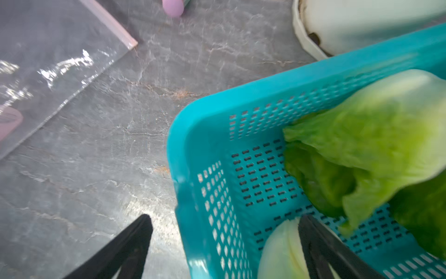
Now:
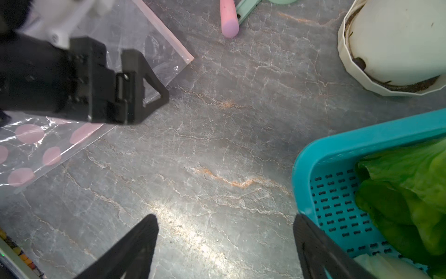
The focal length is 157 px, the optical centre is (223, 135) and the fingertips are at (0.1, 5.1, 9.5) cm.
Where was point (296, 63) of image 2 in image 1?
[252, 43]
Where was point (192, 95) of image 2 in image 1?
[141, 87]
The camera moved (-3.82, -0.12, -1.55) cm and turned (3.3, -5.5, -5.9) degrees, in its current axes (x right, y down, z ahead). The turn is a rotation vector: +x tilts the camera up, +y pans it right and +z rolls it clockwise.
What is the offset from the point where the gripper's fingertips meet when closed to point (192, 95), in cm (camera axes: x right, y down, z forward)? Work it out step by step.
Same point in image 1: (141, 87)
Lens distortion: small
Without the rotation = (141, 87) rotated by (-3.3, 5.5, 5.9) degrees = (165, 92)
Shift in x = 165 − 192 = -27 px
Pixels from centre = 165 − 223 = -58 px
Depth = (focal length × move right − pixels from centre × move ahead) ÷ shift = (157 × (-3.82) − (-58) × (-1.55)) ÷ (-27) = (-599.74 − 89.9) ÷ (-27) = -689.64 ÷ (-27) = 25.5 cm
Right of the camera ≈ -5.1 cm
Down from the camera ≈ -6.1 cm
From the fingertips = (right, down, depth) − fingertips = (-5.1, -6.1, 25.5) − (0.1, 5.1, 9.5) = (-5.2, -11.2, 16.0) cm
Between the fingers? no
